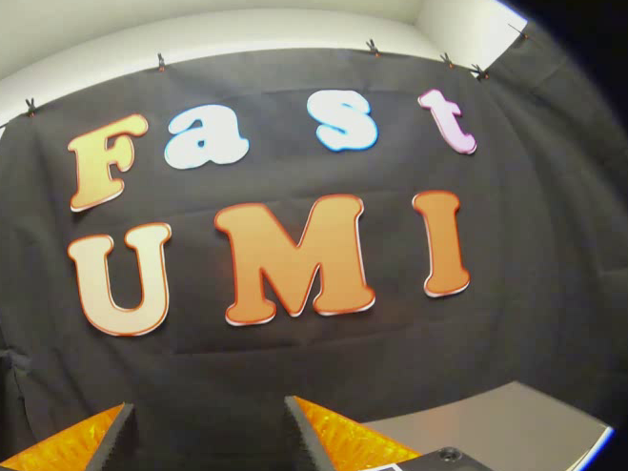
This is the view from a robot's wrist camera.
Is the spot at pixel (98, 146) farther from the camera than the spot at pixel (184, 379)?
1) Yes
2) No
1
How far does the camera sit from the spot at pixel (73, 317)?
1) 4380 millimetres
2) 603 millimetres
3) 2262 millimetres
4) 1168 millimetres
2
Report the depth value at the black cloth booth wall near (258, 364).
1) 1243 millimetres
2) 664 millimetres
2
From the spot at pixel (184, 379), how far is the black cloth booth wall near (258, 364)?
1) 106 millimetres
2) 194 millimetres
2
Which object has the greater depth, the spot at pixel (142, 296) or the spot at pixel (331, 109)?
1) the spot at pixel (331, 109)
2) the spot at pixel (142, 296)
1
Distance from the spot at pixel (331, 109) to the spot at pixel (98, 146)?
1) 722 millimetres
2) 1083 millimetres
1
